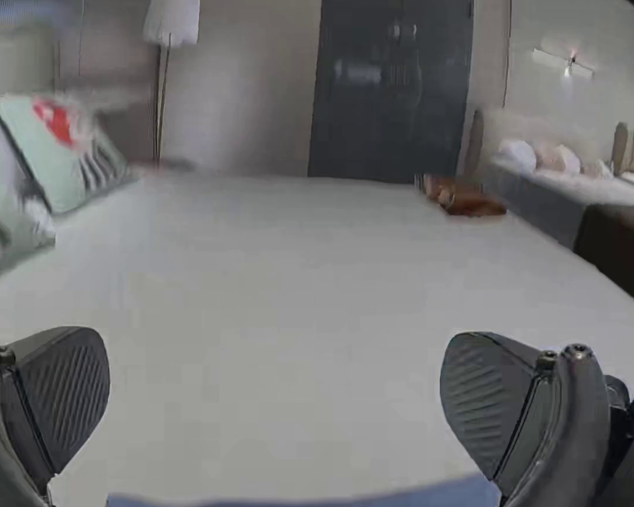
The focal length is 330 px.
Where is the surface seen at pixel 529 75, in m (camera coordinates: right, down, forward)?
(2.222, -1.624, 2.613)

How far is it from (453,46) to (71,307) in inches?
127.72

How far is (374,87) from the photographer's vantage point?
8.527ft

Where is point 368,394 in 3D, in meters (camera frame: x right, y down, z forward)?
(0.068, 0.183, 0.411)

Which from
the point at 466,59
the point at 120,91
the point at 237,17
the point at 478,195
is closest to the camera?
the point at 478,195

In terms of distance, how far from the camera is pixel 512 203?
236.4cm

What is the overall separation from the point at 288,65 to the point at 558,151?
8.489ft

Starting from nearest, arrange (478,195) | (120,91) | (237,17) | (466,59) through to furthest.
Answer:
(478,195), (120,91), (237,17), (466,59)

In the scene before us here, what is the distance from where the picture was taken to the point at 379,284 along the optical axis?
2.146ft

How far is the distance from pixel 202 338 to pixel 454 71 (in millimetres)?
3092

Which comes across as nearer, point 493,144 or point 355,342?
point 355,342

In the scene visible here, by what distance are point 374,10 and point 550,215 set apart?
84.22 inches

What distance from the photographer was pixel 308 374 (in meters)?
0.432

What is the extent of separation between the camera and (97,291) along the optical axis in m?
0.498

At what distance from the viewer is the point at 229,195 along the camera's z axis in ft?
3.378

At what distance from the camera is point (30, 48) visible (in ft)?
2.587

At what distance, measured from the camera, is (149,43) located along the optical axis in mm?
1981

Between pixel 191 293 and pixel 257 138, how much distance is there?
7.856ft

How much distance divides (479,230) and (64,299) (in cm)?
107.5

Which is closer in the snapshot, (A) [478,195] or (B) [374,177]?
(A) [478,195]

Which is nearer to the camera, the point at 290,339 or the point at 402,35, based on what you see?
the point at 290,339

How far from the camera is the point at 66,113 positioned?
0.761m

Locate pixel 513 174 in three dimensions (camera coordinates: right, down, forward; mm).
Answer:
(1582, -546, 2345)
